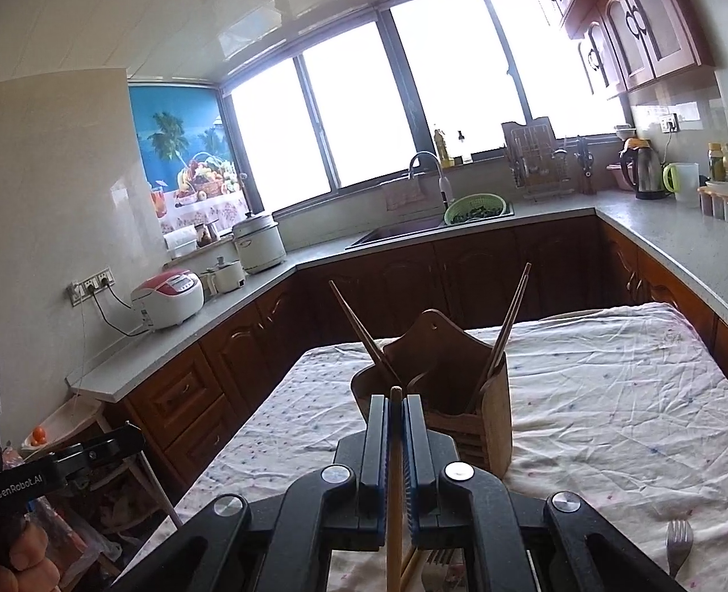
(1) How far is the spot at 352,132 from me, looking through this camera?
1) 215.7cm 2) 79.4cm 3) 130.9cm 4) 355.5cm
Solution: 1
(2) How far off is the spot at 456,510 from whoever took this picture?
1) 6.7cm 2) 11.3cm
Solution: 1
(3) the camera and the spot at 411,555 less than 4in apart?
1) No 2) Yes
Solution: 1
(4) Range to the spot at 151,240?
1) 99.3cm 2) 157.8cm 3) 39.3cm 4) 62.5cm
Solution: 2
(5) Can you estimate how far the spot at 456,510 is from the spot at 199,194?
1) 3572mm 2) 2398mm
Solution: 2
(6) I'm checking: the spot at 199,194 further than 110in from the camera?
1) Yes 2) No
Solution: 2
